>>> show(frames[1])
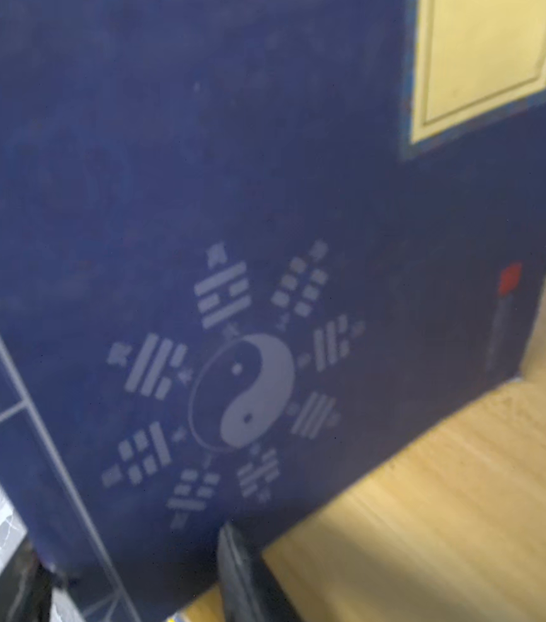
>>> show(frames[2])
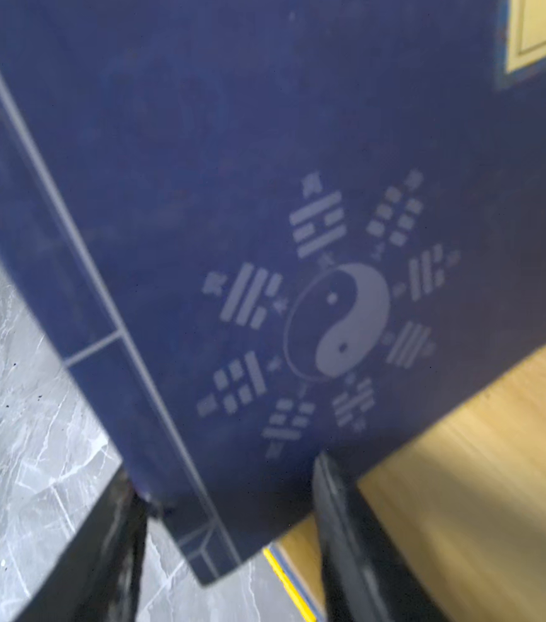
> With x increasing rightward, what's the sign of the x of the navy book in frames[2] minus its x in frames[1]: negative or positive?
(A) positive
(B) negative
A
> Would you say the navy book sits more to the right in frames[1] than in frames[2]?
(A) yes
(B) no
B
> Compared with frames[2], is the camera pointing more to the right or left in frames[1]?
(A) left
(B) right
B
